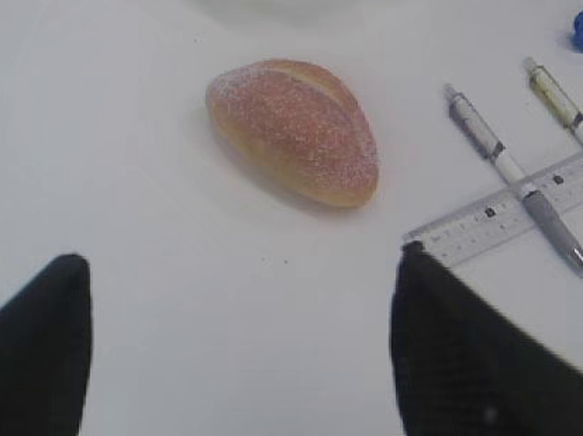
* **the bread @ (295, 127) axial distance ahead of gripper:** 24.5cm
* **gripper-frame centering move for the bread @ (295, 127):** right by 3.2cm and down by 6.4cm
